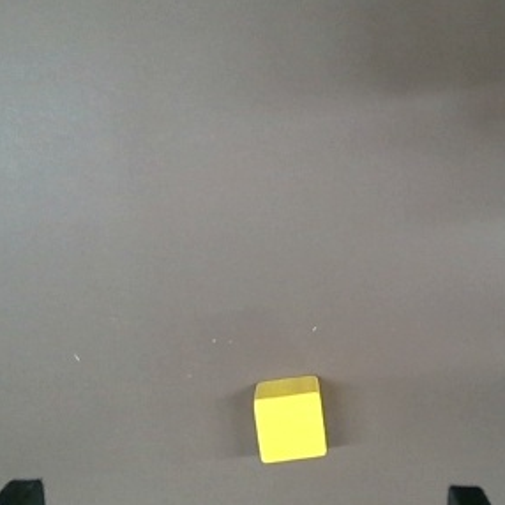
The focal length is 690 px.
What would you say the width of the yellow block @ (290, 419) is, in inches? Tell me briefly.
The span of the yellow block @ (290, 419) from edge to edge is 2 inches.
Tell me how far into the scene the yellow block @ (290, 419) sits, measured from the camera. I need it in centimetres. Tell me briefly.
The distance between the lens and the yellow block @ (290, 419) is 50 centimetres.
